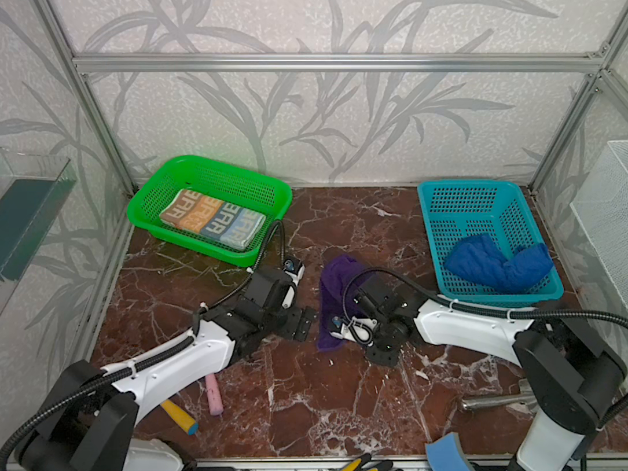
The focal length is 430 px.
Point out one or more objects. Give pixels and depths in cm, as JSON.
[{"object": "purple pink toy rake", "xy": [216, 407], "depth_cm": 83.2}]
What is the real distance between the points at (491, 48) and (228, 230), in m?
0.765
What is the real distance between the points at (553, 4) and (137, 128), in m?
1.016
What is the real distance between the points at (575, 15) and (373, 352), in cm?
82.7
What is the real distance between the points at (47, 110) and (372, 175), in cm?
82.9
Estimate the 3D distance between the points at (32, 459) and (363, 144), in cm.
97.9
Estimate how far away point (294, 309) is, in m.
0.788
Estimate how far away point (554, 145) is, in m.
1.153
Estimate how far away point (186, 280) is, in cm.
104.7
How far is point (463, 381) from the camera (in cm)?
88.3
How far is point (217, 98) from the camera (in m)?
1.058
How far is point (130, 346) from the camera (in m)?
0.929
